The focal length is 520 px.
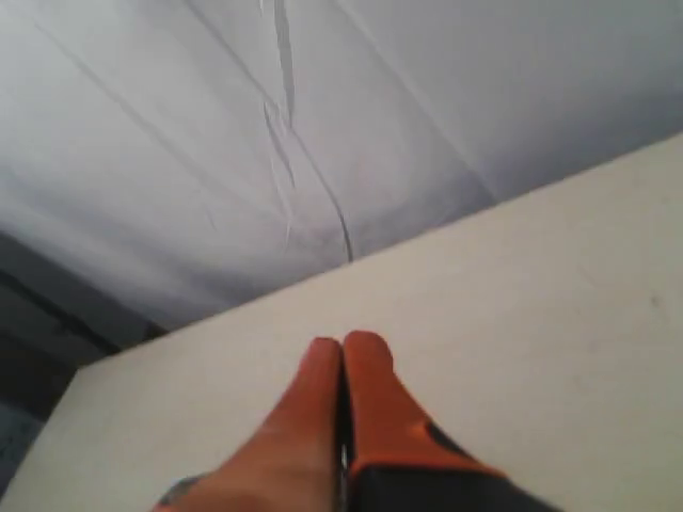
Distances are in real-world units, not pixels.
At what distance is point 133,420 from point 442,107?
2.103ft

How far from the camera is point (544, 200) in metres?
0.576

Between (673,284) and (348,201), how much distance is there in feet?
1.294

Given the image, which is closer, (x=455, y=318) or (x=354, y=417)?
(x=354, y=417)

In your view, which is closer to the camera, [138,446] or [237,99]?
[237,99]

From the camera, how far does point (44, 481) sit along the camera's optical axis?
0.850 m

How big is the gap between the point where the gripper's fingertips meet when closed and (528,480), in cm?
31.9

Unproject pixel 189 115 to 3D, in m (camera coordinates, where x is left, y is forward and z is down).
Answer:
(0.185, 0.650, -0.147)

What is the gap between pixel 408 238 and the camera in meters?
0.737

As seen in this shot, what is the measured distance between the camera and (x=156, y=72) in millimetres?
614

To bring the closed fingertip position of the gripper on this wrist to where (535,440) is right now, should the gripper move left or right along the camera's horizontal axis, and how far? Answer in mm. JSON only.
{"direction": "right", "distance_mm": 143}

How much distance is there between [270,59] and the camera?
0.583 m

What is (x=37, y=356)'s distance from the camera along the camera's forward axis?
109.8 cm

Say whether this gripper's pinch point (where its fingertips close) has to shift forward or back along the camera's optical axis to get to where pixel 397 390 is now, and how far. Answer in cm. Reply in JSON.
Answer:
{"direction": "back", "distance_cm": 2.9}

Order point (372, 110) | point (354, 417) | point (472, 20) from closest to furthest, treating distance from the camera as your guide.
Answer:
point (354, 417)
point (472, 20)
point (372, 110)

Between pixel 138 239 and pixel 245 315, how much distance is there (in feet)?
0.675

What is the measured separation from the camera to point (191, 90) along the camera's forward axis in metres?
0.624

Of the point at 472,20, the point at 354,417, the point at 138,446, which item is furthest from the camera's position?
the point at 138,446

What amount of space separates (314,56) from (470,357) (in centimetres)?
35.2

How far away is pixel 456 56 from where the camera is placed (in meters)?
0.550

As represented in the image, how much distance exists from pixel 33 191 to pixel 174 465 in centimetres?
44.6

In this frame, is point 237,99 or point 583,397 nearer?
point 583,397

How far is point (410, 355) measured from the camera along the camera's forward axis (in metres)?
0.536

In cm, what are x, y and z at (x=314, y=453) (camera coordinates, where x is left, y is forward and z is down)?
(0.4, 7.3, 3.0)

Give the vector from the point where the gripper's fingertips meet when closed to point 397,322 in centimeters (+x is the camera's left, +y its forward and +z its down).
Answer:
(-6.2, 46.5, 6.4)

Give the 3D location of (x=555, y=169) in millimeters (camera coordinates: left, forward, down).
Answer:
(-256, 628, -78)

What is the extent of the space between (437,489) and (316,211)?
67.1 centimetres
